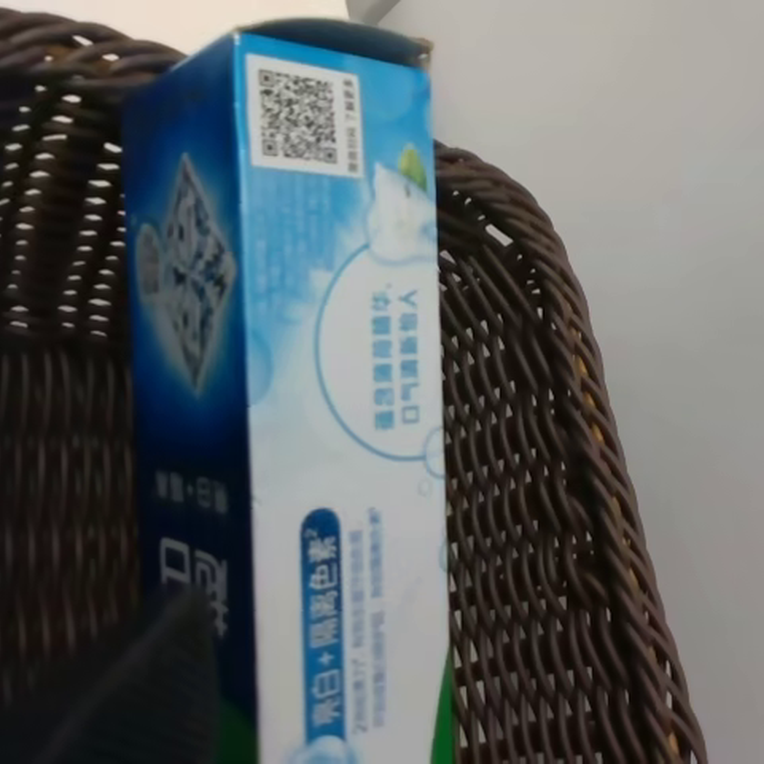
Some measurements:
What left-right and up-down translation of the end effector aligns it with the blue-green toothpaste box seen at [303, 448], leaving depth alone?
A) left by 34 millimeters, up by 3 millimeters
B) right by 34 millimeters, up by 3 millimeters
A) left by 34 millimeters, up by 3 millimeters
In which lateral direction, left or right, does the dark olive-brown basket seen at [526, 476] sit relative to the gripper?
A) left
B) right
B) right
What advance is still needed to bring the fingertips level with the blue-green toothpaste box seen at [303, 448]?
A) 69 millimeters
B) 100 millimeters
C) 145 millimeters
D) 48 millimeters
D) 48 millimeters
